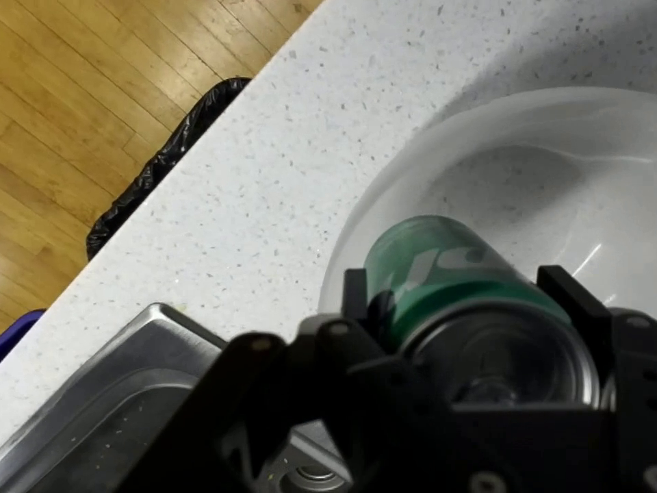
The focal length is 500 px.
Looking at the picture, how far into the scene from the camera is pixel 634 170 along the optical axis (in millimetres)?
258

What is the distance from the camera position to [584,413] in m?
0.090

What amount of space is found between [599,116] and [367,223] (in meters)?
0.132

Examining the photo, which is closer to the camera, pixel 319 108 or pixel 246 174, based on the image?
pixel 319 108

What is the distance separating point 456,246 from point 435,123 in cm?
11.4

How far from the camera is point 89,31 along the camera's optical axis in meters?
1.074

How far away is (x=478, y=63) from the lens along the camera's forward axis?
237 mm

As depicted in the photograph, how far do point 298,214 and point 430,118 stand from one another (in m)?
0.090

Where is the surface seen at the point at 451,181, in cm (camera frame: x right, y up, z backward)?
(6.7, 3.6, -26.7)

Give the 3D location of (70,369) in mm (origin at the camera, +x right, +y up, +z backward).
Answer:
(-174, -83, -352)

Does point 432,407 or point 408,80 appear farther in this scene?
point 408,80

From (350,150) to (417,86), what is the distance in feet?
0.154

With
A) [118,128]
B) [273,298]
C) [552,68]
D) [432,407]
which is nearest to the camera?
[432,407]

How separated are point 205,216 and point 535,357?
0.208m

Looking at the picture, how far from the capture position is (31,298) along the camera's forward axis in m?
1.416

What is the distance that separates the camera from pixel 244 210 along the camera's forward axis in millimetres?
284

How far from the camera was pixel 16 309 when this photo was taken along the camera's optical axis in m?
1.437

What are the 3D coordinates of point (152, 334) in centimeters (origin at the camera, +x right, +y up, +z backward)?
(-11.2, -5.6, -32.8)

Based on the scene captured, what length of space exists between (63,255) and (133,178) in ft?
1.007

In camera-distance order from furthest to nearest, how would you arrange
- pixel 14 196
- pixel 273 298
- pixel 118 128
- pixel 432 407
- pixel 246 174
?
pixel 14 196, pixel 118 128, pixel 273 298, pixel 246 174, pixel 432 407

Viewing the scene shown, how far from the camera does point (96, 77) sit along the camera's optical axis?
1118 mm

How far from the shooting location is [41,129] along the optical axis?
1.184 meters

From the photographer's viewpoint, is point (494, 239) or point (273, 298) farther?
point (273, 298)
